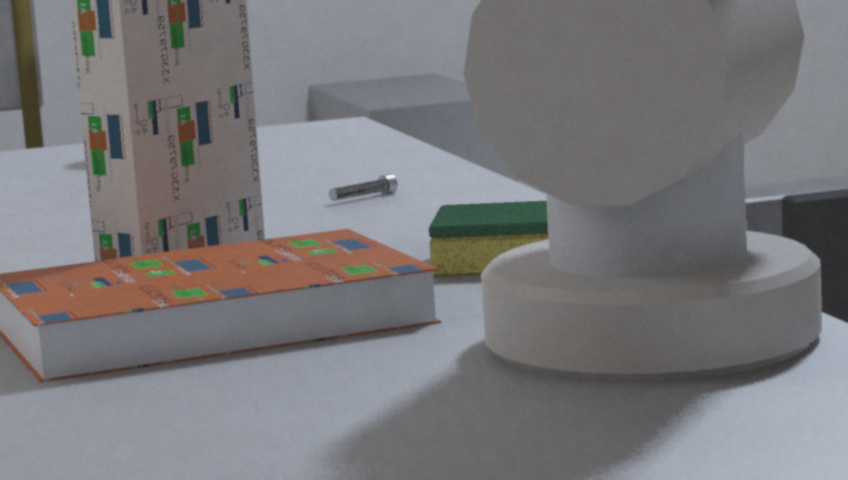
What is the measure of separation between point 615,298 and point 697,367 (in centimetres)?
4.1

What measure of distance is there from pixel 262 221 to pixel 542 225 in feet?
0.504

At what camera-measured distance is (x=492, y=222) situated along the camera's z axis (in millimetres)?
980

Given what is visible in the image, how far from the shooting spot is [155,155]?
96.9 centimetres

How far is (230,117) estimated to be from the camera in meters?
1.009

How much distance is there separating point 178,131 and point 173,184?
2.6 centimetres

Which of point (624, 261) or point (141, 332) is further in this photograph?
point (141, 332)

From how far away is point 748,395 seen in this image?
0.738 m

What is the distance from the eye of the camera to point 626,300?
760 mm

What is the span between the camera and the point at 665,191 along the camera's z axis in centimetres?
77.9

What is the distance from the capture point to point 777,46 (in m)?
0.799

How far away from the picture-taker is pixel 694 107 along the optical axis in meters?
0.744

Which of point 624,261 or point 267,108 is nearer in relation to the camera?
point 624,261

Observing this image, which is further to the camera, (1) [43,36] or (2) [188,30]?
(1) [43,36]

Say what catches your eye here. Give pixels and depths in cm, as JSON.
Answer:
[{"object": "bolt", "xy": [366, 188], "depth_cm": 122.9}]

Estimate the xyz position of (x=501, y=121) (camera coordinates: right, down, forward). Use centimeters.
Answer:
(3.0, -4.6, 77.8)

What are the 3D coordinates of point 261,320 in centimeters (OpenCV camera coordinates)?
(-7.0, 3.4, 85.6)

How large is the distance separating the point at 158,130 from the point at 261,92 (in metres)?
3.811
